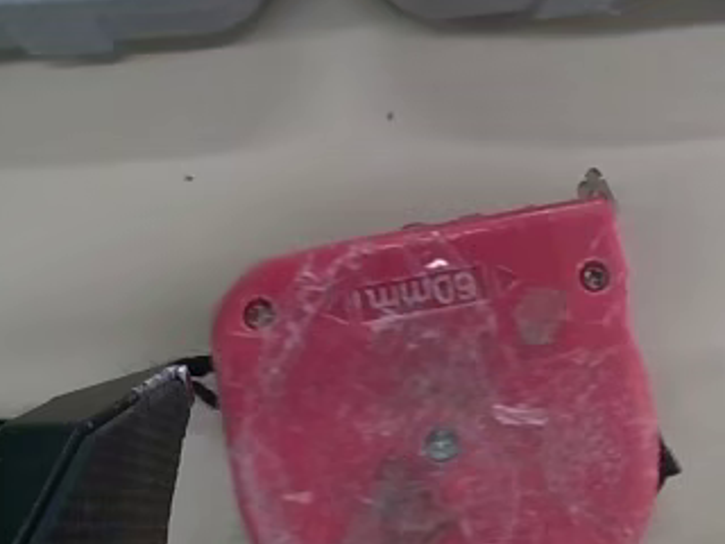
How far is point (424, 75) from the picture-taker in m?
0.143

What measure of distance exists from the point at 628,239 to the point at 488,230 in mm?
29

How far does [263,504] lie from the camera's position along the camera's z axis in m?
0.115

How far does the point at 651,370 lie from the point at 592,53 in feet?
0.170

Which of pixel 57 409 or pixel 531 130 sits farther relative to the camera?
pixel 531 130

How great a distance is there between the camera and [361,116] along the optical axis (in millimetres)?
141

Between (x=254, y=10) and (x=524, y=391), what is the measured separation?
69 millimetres

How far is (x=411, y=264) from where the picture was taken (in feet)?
0.398

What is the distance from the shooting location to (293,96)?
5.58 inches

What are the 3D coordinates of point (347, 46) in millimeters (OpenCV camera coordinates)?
(-2, -36, 143)

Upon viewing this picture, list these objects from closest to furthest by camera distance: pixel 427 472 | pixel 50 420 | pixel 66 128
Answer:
pixel 50 420 → pixel 427 472 → pixel 66 128

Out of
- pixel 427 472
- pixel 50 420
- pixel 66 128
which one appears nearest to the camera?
pixel 50 420

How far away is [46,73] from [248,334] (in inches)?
2.17

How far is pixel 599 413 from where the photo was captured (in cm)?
11.6

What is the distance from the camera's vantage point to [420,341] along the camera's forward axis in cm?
11.9

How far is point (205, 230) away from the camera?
13.7 centimetres

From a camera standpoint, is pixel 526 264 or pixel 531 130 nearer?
pixel 526 264

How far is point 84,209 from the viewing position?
0.136 metres

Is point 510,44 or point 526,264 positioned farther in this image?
point 510,44

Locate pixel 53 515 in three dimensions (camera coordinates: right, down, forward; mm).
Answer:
(-23, 18, 66)

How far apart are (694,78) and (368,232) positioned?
5.9 cm

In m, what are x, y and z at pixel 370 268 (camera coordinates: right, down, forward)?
(0.001, 0.000, 0.121)
